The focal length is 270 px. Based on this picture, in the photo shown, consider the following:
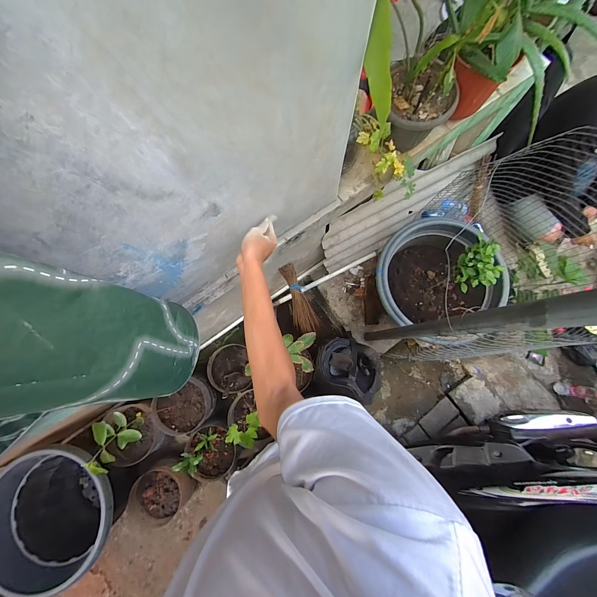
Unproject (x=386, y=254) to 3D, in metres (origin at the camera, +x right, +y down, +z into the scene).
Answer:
(0.353, -0.177, 1.073)

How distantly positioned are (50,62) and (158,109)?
0.090 metres

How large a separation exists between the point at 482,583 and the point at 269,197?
577 millimetres

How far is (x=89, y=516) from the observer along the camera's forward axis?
1400 millimetres

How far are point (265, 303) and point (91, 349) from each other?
26.6 cm

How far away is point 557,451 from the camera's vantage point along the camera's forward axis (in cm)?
107.4

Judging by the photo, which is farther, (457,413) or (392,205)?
(457,413)

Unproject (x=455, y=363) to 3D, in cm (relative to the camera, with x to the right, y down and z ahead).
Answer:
(91.2, 37.6, 155.1)

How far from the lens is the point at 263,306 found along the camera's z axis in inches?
19.01

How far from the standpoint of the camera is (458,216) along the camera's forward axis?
1318 millimetres

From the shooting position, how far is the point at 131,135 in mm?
295

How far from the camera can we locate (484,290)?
113.4 cm

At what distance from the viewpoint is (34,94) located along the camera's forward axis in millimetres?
221

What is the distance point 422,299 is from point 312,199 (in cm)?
79.4

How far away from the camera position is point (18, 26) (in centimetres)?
18.7

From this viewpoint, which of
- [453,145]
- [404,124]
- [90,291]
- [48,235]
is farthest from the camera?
[453,145]

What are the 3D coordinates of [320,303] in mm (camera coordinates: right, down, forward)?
(123, 29, 1516)

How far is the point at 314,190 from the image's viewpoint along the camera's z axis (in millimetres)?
655

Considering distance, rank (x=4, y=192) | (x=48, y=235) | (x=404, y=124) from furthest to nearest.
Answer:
(x=404, y=124) → (x=48, y=235) → (x=4, y=192)

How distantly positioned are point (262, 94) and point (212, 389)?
4.116 feet

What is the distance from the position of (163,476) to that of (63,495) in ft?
1.535

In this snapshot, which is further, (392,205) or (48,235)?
(392,205)
